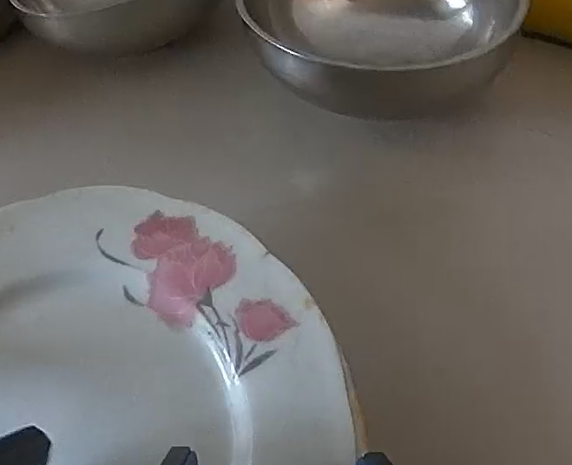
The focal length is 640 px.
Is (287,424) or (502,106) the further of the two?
(502,106)

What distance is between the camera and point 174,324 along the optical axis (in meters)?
0.169

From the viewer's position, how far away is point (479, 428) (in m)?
0.219

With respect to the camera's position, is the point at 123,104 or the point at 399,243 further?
the point at 123,104

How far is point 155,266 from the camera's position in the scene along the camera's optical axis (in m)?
0.173

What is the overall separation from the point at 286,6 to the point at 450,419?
0.187 metres

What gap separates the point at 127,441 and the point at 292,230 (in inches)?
4.97

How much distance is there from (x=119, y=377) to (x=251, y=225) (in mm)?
113

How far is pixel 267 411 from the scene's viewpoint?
149 mm

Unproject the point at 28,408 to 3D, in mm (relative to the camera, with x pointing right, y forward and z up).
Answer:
(-74, 170, -49)

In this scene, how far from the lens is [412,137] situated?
0.286m

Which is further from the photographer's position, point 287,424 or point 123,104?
point 123,104

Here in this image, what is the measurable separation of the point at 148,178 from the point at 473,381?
0.163m

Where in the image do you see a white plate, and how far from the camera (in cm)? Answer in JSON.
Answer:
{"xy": [56, 396], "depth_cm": 17.0}

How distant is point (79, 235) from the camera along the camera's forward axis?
178 mm

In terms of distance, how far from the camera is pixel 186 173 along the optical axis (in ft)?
0.936

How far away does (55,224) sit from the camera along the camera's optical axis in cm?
17.9

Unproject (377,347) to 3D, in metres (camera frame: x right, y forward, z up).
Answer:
(0.034, 0.238, -0.042)
